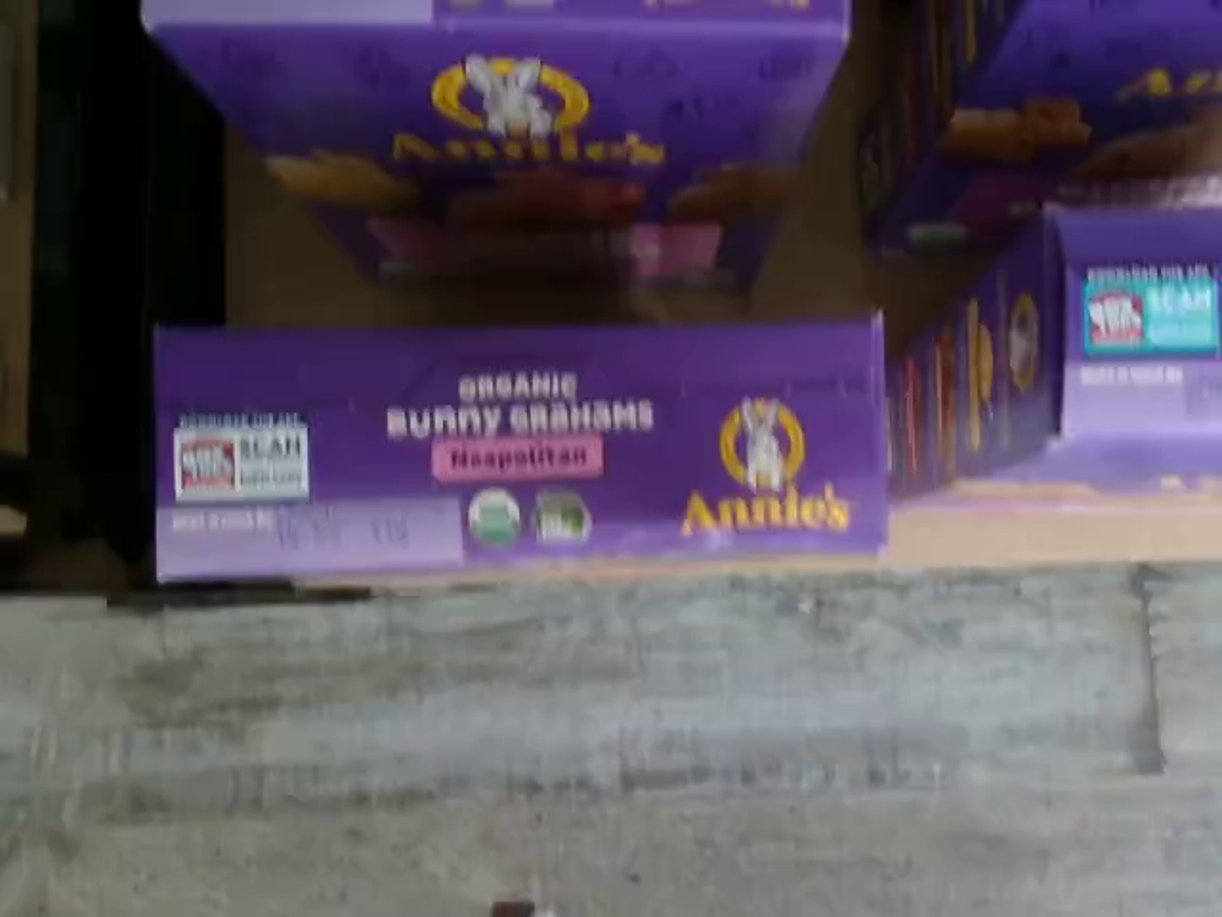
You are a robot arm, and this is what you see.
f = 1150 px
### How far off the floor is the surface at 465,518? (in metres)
It's 0.28 metres up.

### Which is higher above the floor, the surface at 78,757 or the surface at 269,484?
It's the surface at 269,484.

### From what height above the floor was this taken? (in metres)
The camera is at 0.49 metres.

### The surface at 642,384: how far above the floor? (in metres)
Its height is 0.28 metres.

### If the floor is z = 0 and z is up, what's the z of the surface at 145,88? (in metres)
It's 0.13 metres up.

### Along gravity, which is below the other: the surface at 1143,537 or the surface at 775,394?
The surface at 1143,537 is lower.

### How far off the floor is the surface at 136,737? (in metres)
It's 0.00 metres up.

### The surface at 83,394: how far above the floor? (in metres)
Its height is 0.14 metres.

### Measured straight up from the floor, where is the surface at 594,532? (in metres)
It's 0.27 metres up.

